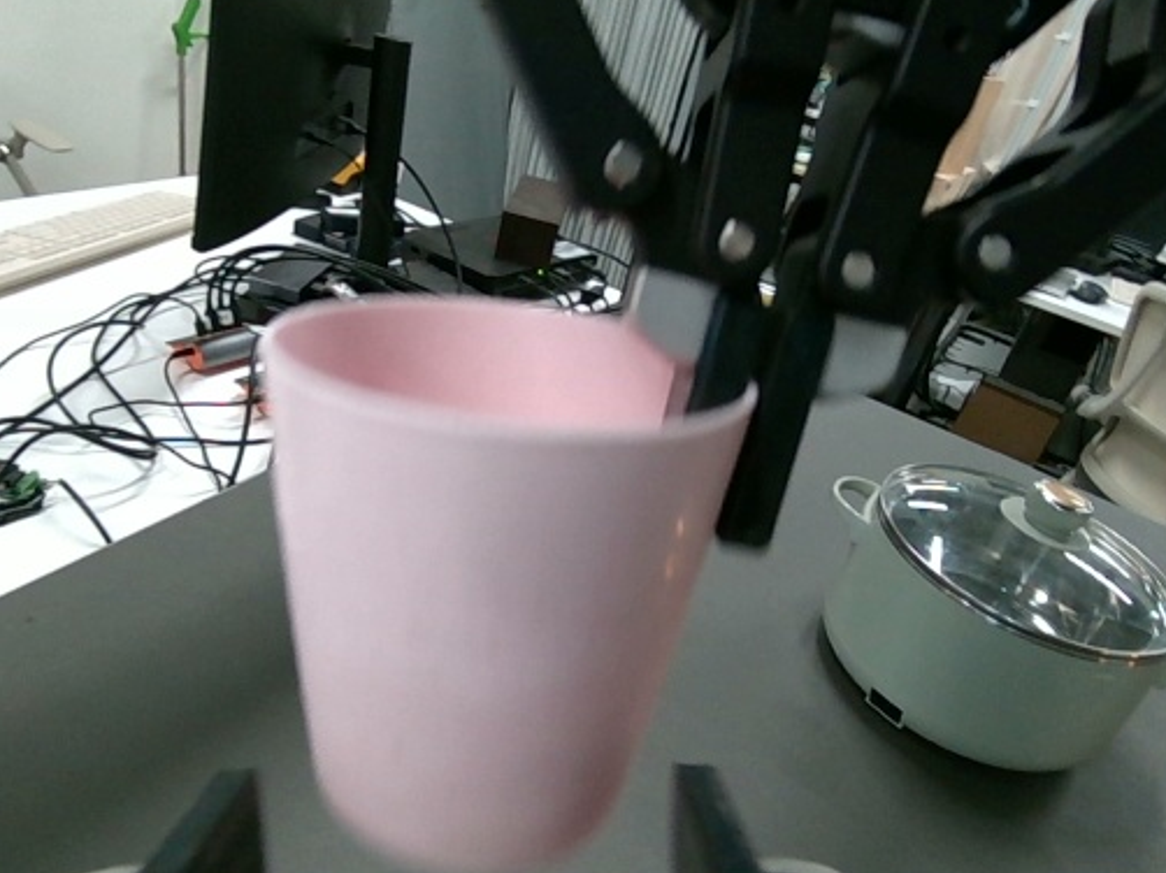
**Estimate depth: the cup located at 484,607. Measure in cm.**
13.5 cm, roughly.

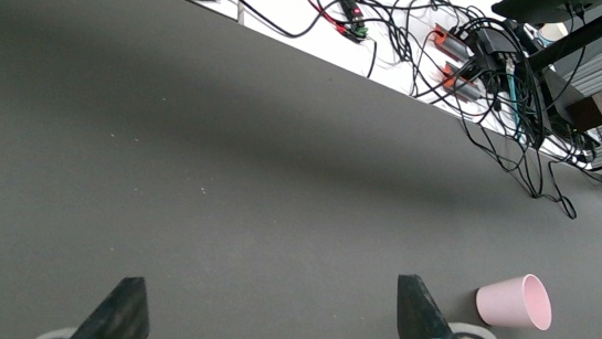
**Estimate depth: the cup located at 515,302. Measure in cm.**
61.6 cm, roughly.

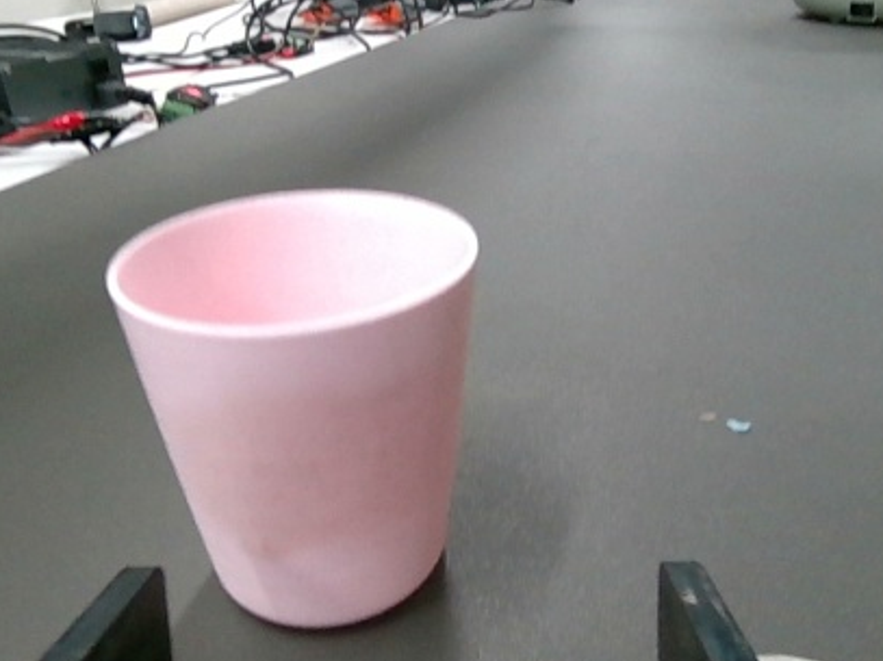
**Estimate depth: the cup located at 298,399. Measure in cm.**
15.2 cm, roughly.

